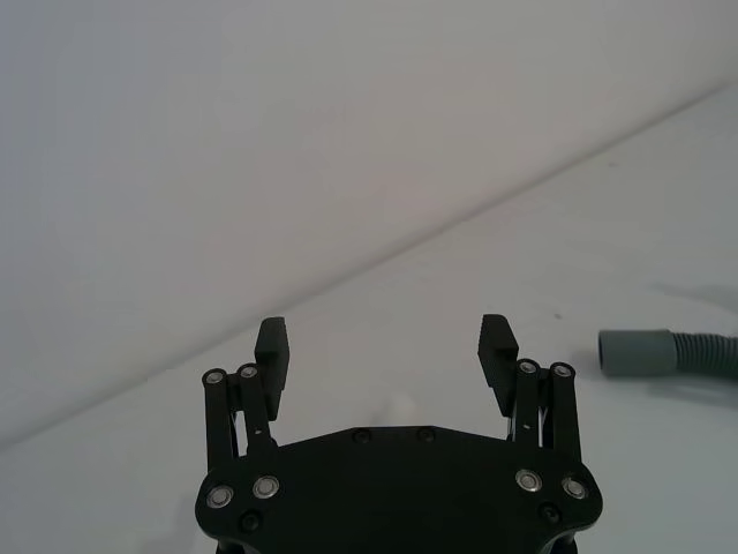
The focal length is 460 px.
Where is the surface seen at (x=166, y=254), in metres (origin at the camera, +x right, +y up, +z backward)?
(-0.146, 0.018, -0.328)

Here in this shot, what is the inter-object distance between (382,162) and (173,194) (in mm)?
183

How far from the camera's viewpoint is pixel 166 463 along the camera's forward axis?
0.27 m

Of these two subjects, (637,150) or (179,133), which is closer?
(179,133)

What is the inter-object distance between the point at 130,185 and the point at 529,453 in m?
0.29

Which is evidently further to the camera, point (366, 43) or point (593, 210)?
point (593, 210)

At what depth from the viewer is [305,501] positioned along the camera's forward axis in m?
0.10

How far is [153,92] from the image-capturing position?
0.28 metres

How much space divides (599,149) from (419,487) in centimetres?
60.4

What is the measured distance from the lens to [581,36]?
48.2 cm

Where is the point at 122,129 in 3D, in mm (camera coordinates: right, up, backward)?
(-154, 94, -283)

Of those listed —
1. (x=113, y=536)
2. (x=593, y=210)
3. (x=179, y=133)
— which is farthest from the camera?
(x=593, y=210)

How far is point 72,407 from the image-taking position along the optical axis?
31.6 centimetres

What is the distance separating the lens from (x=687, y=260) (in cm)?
39.0

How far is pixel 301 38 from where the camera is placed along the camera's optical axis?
32.6cm

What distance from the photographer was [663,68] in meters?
0.60

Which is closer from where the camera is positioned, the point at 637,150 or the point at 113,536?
the point at 113,536

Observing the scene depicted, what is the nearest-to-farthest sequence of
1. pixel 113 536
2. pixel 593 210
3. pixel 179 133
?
pixel 113 536 → pixel 179 133 → pixel 593 210

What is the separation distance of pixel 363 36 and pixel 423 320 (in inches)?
8.96

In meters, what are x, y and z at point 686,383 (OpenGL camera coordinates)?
(0.203, -0.067, -0.285)

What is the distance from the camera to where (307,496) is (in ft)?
0.31

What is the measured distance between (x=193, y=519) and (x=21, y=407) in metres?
0.16

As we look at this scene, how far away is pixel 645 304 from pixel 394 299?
19.6 cm
